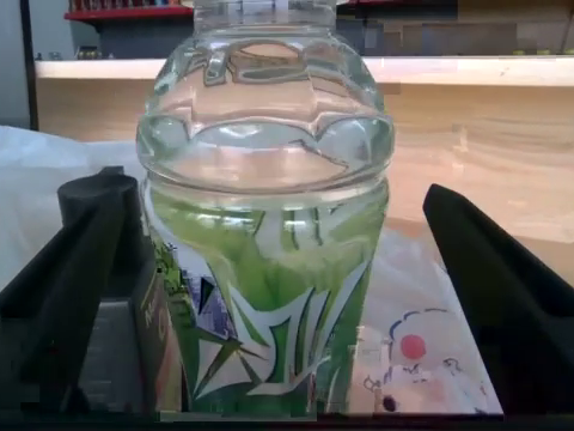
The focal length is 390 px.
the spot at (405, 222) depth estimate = 23.1 inches.
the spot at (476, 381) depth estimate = 12.7 inches.
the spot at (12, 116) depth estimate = 20.9 inches.
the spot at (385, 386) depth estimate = 12.7 inches.
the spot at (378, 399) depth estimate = 12.3 inches.
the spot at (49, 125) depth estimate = 29.1 inches.
